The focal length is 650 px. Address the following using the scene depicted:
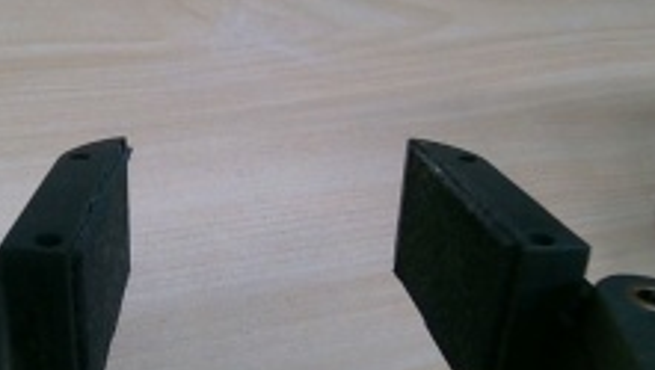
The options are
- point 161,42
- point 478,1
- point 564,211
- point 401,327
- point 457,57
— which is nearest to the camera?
point 401,327

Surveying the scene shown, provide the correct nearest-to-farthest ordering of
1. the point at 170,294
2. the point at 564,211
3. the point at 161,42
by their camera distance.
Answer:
the point at 170,294, the point at 161,42, the point at 564,211

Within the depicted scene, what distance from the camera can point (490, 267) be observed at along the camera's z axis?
8.8 centimetres

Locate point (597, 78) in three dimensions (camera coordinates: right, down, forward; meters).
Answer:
(0.112, -0.045, 0.293)

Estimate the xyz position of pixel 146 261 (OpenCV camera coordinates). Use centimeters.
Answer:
(-4.8, 2.1, 16.7)

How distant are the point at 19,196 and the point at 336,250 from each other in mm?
91

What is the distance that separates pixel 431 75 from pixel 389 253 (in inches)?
3.34

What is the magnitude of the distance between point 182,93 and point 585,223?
146mm

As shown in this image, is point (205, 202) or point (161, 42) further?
point (161, 42)

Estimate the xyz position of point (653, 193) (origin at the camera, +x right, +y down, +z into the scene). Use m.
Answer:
(0.121, 0.004, 0.263)

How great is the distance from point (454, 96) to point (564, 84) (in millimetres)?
58

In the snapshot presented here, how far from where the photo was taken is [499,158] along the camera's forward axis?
0.792 feet

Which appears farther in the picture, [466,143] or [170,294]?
[466,143]

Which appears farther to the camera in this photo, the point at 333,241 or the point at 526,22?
the point at 526,22

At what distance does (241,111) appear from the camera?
0.682ft

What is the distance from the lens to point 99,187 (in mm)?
90

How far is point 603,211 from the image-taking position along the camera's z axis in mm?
246

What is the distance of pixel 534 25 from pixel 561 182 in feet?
0.283

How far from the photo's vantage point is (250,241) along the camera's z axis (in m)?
0.183

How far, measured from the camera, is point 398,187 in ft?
0.707

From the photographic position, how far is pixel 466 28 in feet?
0.916

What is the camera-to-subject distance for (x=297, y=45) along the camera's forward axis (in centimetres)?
23.5

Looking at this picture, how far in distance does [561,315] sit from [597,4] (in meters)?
0.280
